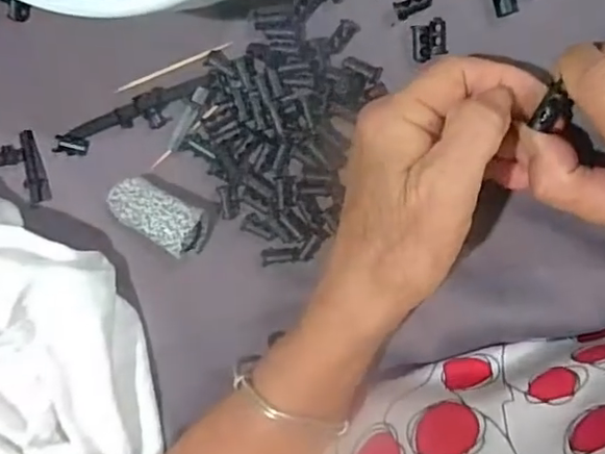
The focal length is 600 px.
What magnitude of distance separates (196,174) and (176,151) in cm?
1.5

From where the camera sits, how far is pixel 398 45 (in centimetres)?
27.2

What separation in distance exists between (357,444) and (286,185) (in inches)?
4.71

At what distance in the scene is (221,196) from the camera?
0.299 m

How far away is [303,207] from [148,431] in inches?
5.56

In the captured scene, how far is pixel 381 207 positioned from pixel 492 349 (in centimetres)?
10.9

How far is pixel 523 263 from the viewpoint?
0.909 ft

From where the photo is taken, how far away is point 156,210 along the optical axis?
0.967 feet

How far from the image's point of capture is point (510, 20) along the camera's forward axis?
10.20 inches

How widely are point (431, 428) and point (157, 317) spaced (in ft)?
0.497

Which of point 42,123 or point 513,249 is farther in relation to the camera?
point 42,123

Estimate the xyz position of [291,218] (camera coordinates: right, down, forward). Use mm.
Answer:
(-5, -5, 295)

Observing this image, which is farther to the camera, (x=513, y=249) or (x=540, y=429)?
(x=513, y=249)

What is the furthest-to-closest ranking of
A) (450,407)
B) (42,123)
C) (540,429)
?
(42,123)
(450,407)
(540,429)

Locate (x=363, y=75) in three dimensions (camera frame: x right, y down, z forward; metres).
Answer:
(0.029, -0.071, 0.274)

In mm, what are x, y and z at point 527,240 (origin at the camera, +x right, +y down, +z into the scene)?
(107, 6, 276)

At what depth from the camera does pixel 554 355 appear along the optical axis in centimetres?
25.9

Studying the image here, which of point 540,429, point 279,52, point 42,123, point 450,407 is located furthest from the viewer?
point 42,123

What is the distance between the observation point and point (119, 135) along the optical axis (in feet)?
1.001

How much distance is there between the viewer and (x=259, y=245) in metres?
0.301

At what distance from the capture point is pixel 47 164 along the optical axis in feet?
1.033

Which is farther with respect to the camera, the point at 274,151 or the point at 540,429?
the point at 274,151
